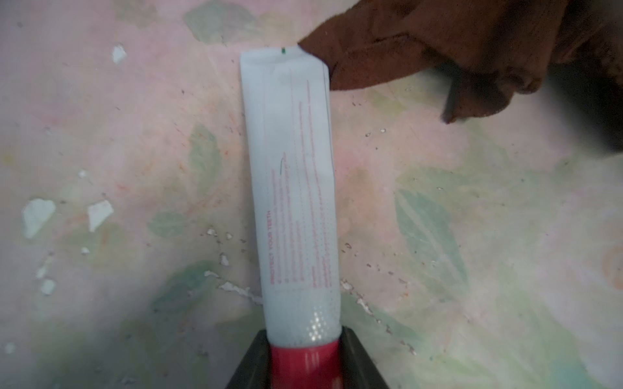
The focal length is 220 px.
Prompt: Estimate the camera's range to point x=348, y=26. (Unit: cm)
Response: 12.1

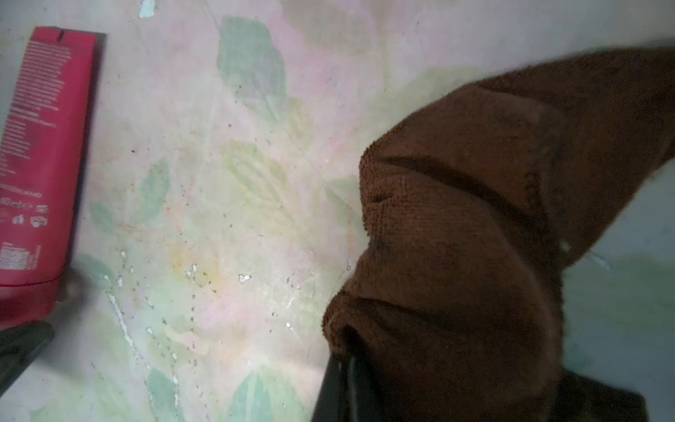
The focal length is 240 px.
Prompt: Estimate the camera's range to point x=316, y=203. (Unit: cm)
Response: 11.2

